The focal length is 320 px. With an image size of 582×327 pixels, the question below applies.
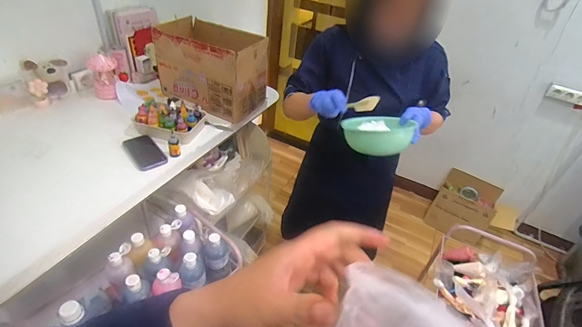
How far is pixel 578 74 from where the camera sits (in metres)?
1.384

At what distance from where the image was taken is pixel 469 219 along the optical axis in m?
1.713

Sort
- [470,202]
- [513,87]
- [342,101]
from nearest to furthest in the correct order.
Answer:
[342,101], [513,87], [470,202]

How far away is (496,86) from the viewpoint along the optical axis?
1.534 m

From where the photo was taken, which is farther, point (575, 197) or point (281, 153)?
point (281, 153)

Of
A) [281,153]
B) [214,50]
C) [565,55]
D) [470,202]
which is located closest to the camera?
[214,50]

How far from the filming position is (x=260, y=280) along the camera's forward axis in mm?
256

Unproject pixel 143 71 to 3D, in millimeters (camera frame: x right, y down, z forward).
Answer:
(-545, -343, 1166)

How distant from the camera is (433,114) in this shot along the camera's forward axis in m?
0.901

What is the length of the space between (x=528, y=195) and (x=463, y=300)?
48.09 inches

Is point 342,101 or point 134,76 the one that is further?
point 134,76

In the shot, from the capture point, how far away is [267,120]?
231.7 cm

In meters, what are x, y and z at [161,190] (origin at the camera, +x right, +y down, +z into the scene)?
(-0.404, 0.086, 0.986)

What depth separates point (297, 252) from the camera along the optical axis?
0.260 metres

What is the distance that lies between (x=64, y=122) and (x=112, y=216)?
0.409m

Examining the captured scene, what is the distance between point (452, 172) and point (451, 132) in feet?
0.802

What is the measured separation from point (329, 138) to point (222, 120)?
0.402m

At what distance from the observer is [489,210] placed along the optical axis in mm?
1670

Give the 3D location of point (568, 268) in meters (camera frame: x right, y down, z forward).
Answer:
(1.389, 0.524, 1.587)

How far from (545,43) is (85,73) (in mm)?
1822

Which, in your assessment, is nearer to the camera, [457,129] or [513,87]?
[513,87]

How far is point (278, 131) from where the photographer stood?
7.803 ft

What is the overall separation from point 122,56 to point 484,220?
1848 millimetres
